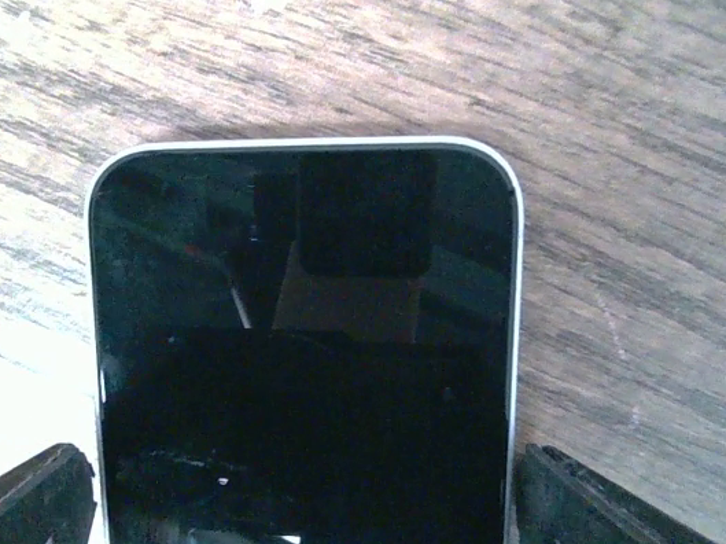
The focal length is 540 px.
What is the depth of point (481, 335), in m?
0.09
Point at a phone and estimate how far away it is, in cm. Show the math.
Pixel: (308, 298)
Edge pixels: (99, 376), (515, 376)
Size in the image = 515 - 99 = 416 px
Actual size ~ 7.0 cm
Depth = focal length * actual size / size in the image = 540 * 7.0 / 416 = 9.1 cm
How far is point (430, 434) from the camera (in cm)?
8.9
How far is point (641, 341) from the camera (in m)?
0.09
